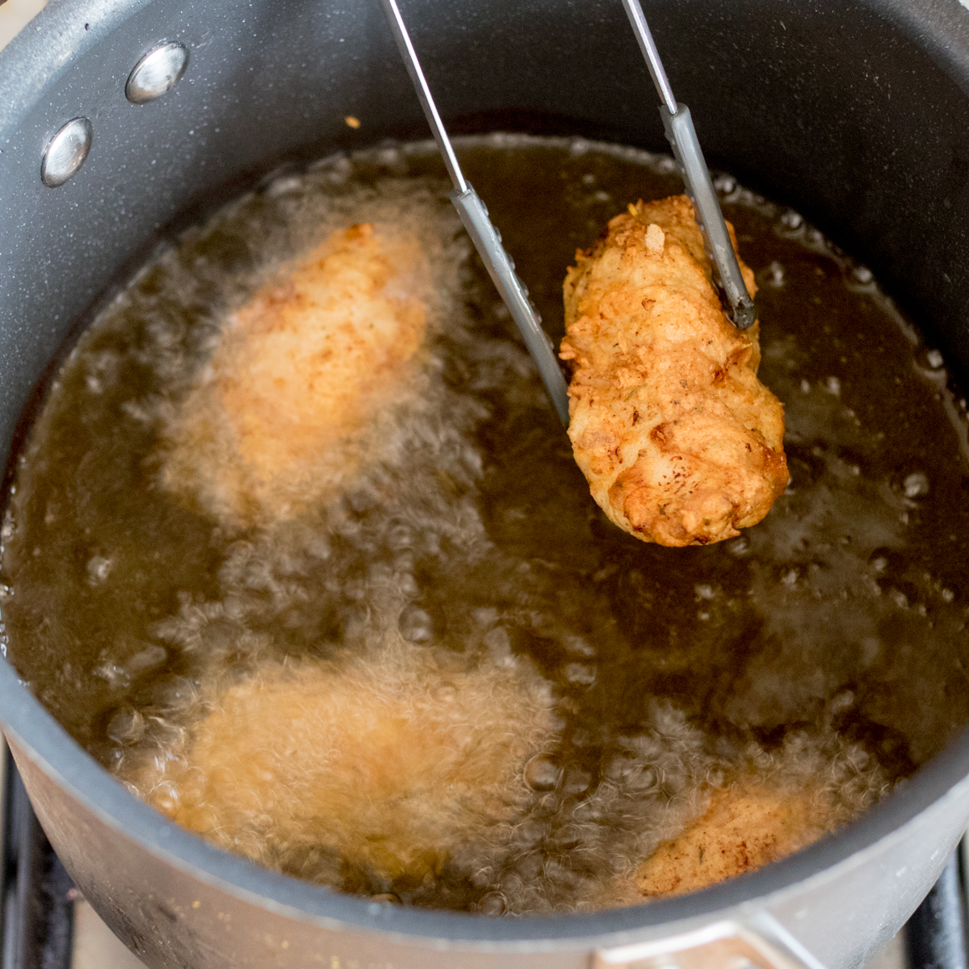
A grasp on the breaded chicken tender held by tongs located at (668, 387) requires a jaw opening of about 0.044 metres.
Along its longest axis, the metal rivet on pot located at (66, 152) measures 0.018 metres.
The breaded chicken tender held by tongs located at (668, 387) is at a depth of 0.394 metres.
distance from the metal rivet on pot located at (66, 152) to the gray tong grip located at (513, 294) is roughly 0.107 metres
